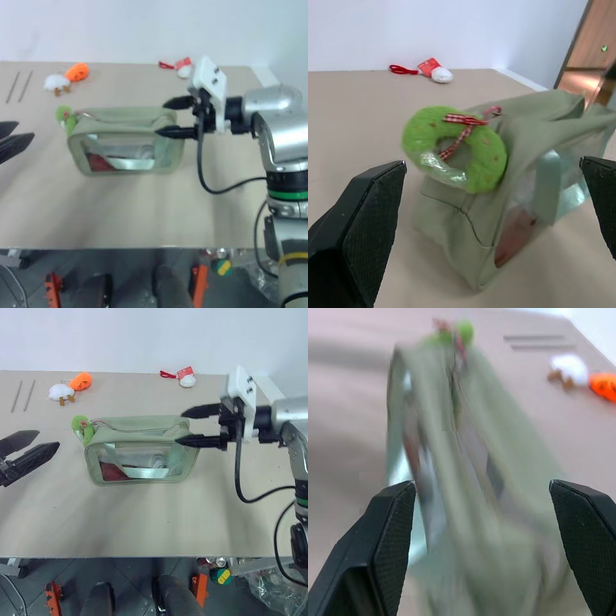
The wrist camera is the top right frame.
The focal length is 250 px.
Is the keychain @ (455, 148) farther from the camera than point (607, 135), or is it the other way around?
point (607, 135)
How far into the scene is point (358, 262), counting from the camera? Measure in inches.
2.5
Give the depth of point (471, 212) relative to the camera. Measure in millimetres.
213
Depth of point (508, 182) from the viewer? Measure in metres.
0.181
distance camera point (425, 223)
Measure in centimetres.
24.8
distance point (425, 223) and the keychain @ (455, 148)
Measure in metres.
0.093
